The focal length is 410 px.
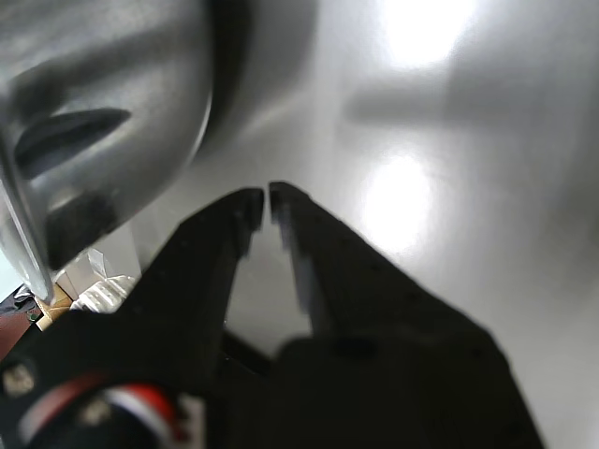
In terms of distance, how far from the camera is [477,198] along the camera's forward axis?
0.412 feet

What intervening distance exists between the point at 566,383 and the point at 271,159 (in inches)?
6.92

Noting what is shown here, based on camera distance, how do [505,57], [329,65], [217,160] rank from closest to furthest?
[505,57], [329,65], [217,160]

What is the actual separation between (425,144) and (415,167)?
0.010 m

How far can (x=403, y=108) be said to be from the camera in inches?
4.86

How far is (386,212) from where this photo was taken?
0.498 ft

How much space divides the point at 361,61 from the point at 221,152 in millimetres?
86

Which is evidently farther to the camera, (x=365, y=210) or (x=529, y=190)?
(x=365, y=210)

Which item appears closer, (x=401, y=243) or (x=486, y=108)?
(x=486, y=108)

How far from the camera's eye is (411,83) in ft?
0.383

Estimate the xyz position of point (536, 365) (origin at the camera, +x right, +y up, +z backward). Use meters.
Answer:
(0.112, -0.063, -0.144)

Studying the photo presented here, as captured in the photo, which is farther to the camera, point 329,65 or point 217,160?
point 217,160

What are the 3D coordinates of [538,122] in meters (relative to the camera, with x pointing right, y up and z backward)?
(0.075, 0.032, -0.098)

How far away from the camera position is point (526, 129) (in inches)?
4.01

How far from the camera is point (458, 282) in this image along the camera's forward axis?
149 millimetres

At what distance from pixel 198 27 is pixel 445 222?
111 millimetres

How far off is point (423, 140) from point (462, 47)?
0.037m

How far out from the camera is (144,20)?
0.101m

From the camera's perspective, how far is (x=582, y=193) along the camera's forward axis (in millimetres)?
99

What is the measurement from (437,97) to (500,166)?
0.030 m

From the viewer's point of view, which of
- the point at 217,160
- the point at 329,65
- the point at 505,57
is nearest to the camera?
the point at 505,57

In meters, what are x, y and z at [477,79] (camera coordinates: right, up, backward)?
(0.056, 0.044, -0.103)

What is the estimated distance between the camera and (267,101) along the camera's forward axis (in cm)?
15.2
